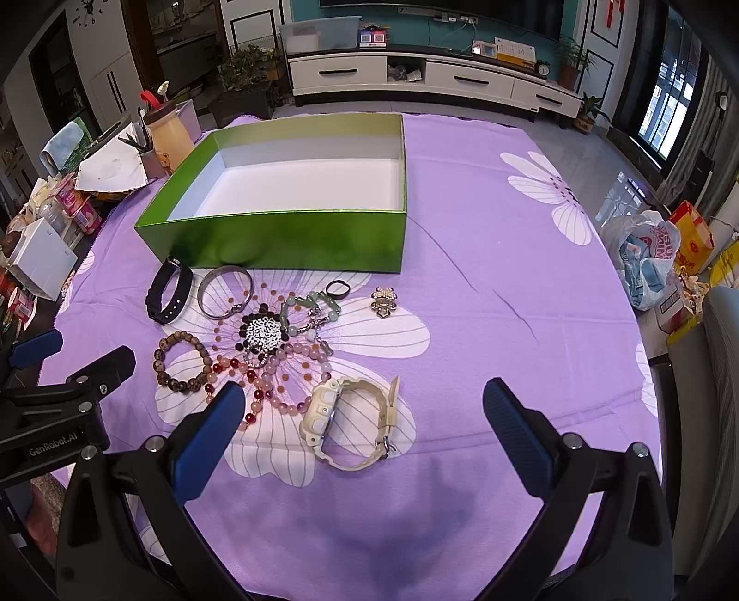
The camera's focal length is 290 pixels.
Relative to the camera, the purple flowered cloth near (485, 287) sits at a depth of 25.2 cm.
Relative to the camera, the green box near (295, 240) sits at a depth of 22.9 cm.
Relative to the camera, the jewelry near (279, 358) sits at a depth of 21.8 cm.
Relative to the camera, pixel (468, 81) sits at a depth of 131.3 cm.
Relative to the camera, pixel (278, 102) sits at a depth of 152.2 cm.
